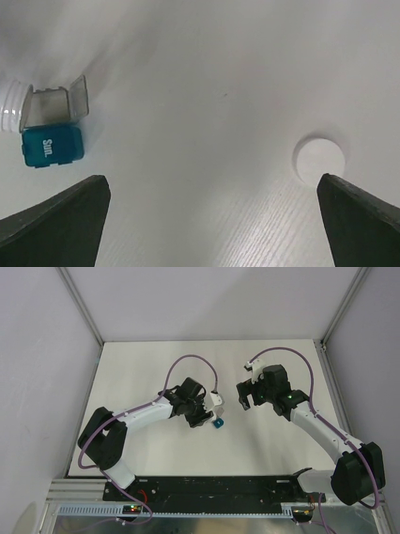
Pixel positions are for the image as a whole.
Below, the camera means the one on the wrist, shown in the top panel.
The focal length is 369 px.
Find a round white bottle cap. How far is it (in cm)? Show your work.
Pixel: (320, 157)
Endpoints: (293, 168), (341, 148)
Span in the image = √((341 − 293)² + (168 − 148)²) = 52 px
True span ≈ 4.1 cm
Distance = focal length × true span / span in the image = 369 × 4.1 / 52 = 29.1 cm
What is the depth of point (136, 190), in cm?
29.6
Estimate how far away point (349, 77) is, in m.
0.295
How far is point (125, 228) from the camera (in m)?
0.295
